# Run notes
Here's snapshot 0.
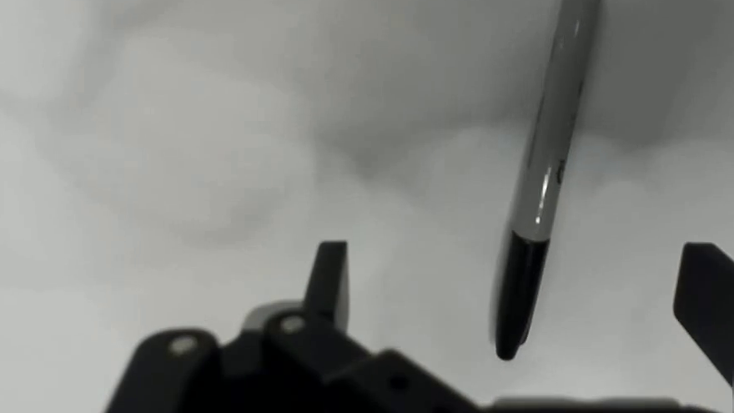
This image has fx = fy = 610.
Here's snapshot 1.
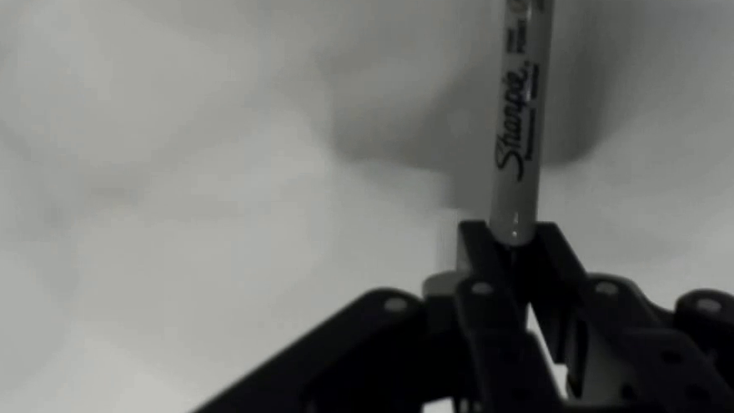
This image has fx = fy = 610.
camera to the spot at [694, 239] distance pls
20 centimetres

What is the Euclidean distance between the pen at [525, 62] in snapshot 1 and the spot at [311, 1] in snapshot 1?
7 centimetres

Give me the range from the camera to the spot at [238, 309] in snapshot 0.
24 centimetres

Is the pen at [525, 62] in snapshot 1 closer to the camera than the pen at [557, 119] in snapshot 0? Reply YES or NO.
YES

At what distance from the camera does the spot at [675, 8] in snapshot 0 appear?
18 centimetres

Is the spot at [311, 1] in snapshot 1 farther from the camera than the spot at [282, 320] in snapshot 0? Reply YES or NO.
YES

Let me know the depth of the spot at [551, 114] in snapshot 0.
20 centimetres

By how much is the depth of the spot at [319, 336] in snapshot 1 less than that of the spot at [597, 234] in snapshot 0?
10 centimetres

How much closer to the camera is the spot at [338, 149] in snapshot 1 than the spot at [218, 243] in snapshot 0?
3 centimetres

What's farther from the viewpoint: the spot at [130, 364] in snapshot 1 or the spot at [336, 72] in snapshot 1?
the spot at [130, 364] in snapshot 1

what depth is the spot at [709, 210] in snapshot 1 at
20 centimetres

